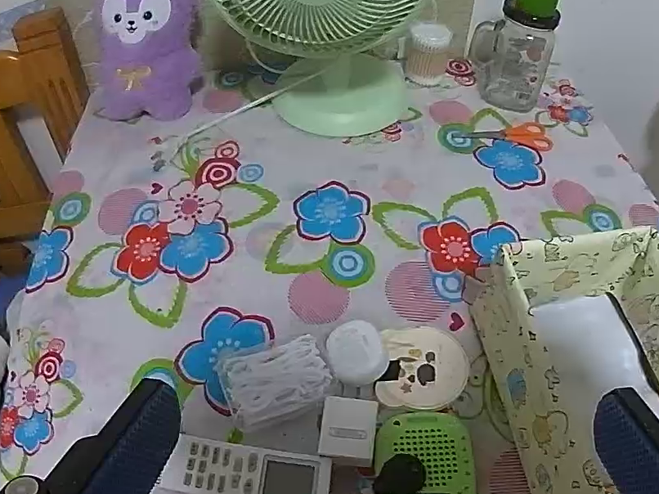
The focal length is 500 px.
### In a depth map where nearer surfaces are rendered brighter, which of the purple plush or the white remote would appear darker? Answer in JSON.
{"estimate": "the purple plush"}

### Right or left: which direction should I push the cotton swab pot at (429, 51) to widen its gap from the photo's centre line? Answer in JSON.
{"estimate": "right"}

